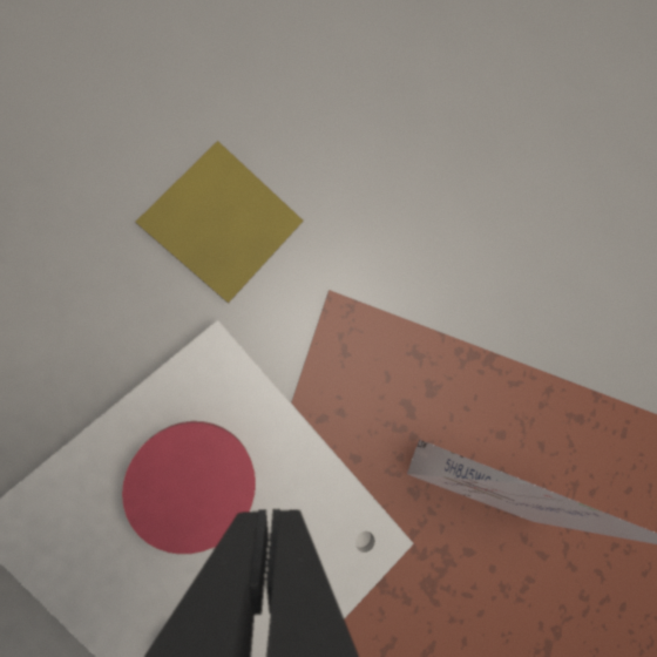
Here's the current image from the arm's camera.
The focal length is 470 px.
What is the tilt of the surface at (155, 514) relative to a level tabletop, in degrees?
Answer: 0°
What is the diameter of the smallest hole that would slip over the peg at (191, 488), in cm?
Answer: 5 centimeters
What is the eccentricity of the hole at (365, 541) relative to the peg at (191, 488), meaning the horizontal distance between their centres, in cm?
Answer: 8 centimeters
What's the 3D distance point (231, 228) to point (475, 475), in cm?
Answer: 15 centimeters
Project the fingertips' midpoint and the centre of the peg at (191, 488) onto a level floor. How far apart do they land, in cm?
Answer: 3 centimeters
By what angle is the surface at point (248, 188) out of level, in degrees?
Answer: 0°
